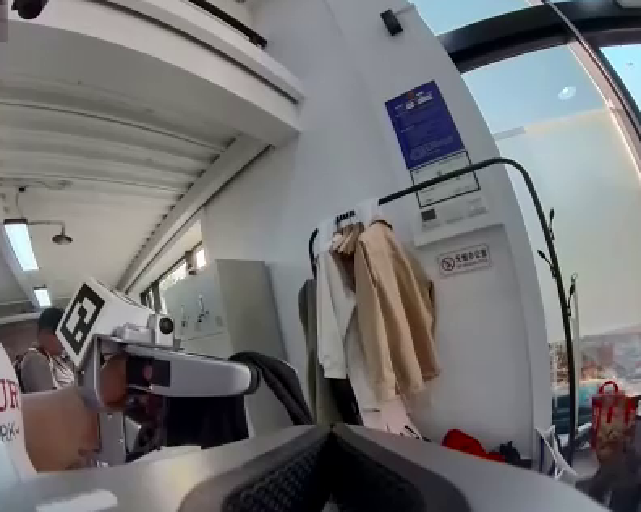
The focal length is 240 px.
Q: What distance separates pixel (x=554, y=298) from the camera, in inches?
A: 40.1
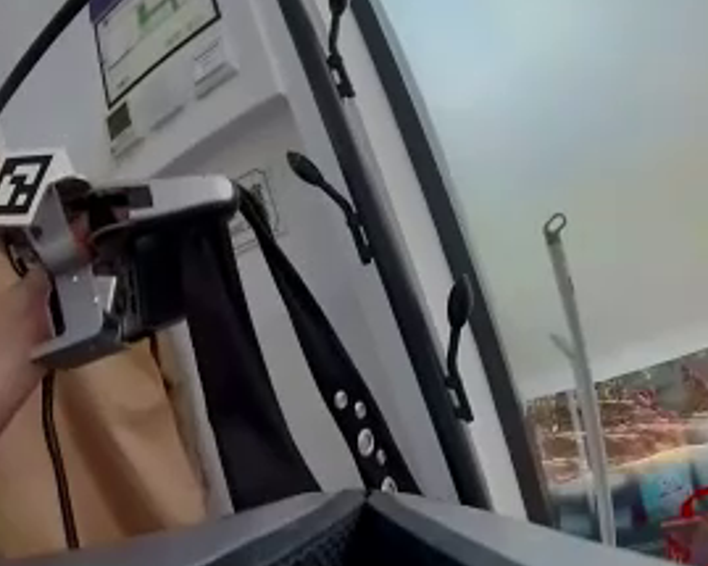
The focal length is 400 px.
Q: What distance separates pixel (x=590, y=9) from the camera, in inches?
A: 26.2
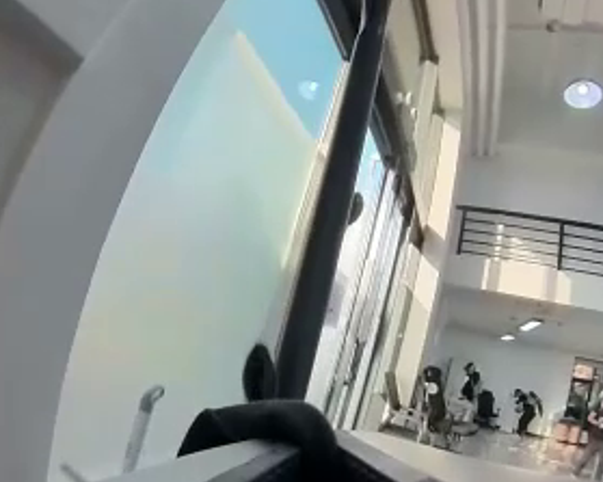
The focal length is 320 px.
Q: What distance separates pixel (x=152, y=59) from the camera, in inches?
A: 11.4
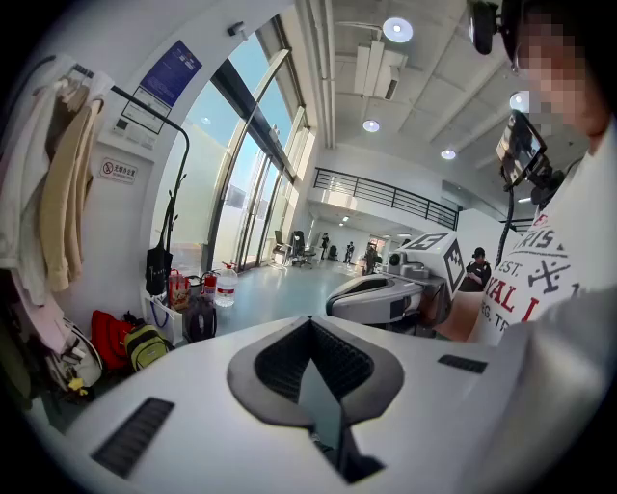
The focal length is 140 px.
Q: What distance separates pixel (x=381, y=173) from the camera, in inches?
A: 194.4
